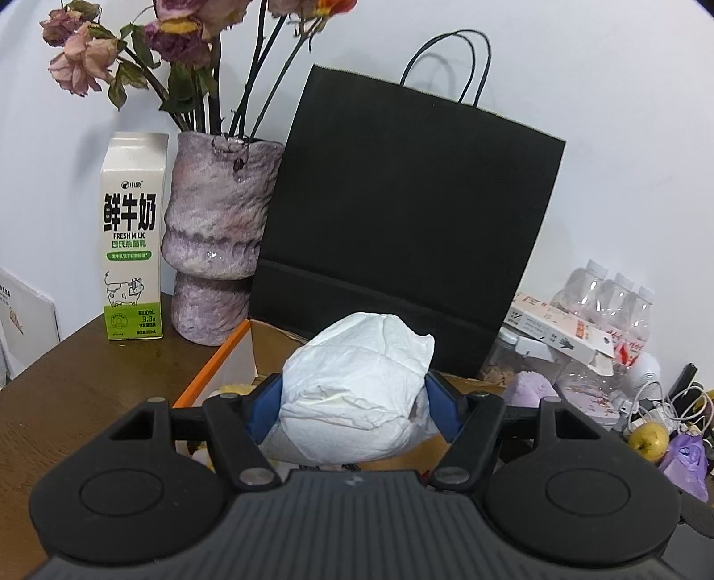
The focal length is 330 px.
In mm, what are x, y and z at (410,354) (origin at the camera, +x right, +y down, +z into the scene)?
(25, 26, 148)

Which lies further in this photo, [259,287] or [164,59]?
[259,287]

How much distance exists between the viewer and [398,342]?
15.1 cm

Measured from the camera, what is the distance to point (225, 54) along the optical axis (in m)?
0.34

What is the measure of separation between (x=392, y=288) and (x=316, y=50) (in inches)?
12.32

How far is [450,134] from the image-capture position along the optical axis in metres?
0.26

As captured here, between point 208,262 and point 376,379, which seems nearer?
point 376,379

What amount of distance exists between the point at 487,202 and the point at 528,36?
27.5cm

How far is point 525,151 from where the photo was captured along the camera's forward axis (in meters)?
0.25

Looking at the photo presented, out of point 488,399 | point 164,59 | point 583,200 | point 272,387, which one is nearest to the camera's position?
point 488,399

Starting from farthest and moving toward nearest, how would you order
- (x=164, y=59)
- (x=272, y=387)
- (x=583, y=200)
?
(x=583, y=200)
(x=164, y=59)
(x=272, y=387)

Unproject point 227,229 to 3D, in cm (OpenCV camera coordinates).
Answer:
(-12.5, -6.6, 30.6)

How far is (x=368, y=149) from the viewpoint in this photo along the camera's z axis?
10.92 inches

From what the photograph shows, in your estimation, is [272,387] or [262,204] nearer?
[272,387]

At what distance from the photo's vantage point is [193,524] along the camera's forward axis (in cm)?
4.2

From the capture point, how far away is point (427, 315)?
0.32 meters

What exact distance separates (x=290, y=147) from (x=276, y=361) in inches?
8.31

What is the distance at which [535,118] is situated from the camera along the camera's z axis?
0.33m

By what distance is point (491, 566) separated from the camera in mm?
34

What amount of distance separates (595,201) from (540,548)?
0.47 m

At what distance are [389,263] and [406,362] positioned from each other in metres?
0.18

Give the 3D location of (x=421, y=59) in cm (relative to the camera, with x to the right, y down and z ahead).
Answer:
(8.1, -29.0, 32.4)

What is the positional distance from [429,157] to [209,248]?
0.749ft
